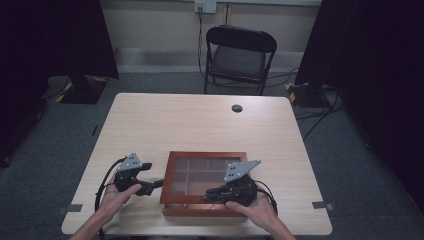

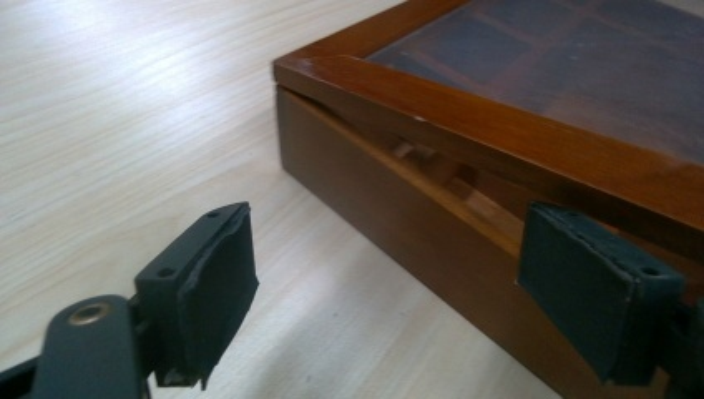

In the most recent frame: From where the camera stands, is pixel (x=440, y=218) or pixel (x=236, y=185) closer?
pixel (x=440, y=218)

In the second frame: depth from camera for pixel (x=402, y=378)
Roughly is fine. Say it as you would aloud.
one hundred thirty-seven millimetres

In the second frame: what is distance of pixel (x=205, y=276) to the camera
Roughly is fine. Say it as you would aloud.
sixty-eight millimetres

